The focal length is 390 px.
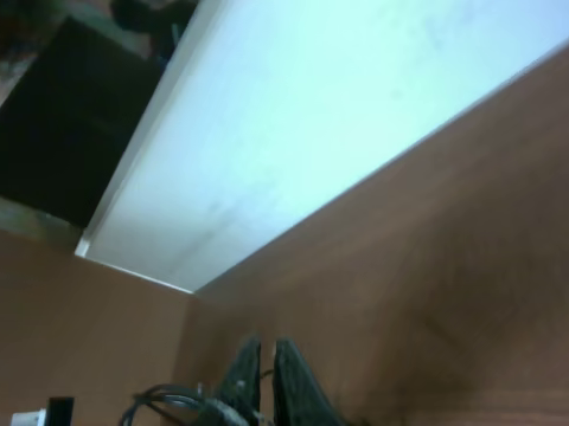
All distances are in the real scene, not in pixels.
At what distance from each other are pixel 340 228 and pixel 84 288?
0.83m

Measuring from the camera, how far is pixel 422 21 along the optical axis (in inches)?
19.04

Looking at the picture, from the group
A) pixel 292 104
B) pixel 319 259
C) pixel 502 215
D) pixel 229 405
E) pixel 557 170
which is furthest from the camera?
pixel 319 259

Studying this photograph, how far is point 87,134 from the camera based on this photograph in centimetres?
104.9

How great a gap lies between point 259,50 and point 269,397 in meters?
0.58

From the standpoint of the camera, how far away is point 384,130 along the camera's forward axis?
2.074 feet

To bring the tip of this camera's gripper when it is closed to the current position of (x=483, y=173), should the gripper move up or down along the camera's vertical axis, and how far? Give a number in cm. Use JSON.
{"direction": "up", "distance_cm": 8.6}

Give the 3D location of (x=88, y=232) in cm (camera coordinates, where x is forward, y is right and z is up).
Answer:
(104.0, -54.2, -5.4)

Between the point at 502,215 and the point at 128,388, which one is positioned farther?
the point at 128,388

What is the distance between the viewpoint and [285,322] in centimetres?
74.8

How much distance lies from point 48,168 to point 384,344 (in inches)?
40.21

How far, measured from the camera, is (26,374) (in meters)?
0.95

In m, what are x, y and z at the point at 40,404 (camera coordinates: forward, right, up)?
(0.940, -0.615, -0.483)

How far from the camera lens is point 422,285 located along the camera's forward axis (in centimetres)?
51.2

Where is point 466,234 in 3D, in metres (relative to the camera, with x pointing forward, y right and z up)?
(0.487, 0.227, -0.027)

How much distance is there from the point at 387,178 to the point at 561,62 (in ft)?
0.91

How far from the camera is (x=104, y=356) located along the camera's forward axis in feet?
3.48

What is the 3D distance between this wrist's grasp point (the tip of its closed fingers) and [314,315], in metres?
0.60

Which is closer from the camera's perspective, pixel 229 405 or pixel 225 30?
pixel 229 405

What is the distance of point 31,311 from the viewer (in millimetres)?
1023

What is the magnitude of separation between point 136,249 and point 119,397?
40.6 cm

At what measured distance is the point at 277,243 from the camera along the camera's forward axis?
0.91 meters

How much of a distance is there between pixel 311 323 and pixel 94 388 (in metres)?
0.71

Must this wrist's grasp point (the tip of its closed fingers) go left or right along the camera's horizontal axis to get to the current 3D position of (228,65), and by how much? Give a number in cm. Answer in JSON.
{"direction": "left", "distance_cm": 7.9}

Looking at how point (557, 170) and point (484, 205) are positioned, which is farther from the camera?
point (484, 205)

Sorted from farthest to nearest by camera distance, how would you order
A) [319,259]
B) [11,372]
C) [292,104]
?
[11,372]
[319,259]
[292,104]

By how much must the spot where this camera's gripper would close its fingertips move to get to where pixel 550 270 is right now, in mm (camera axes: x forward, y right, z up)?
(294, 268, -22)
